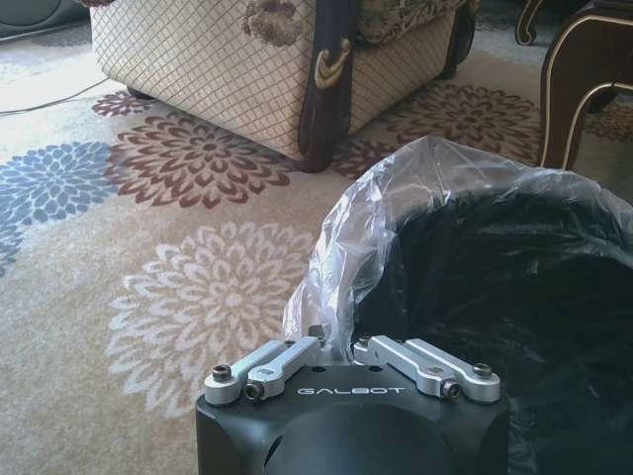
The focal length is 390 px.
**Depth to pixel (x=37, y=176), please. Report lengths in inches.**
around 39.7 in

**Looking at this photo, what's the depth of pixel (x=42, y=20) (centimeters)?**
around 183.0 cm

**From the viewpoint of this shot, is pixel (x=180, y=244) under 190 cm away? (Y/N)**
Y

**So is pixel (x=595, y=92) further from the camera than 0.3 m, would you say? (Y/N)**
Y

